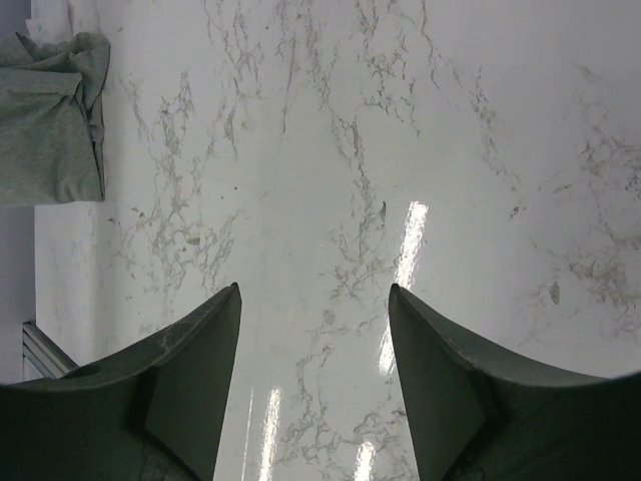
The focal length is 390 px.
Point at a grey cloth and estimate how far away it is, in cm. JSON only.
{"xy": [52, 130], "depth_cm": 56.0}
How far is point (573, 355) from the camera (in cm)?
23.6
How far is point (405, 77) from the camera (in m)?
0.283
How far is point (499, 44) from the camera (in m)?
0.244
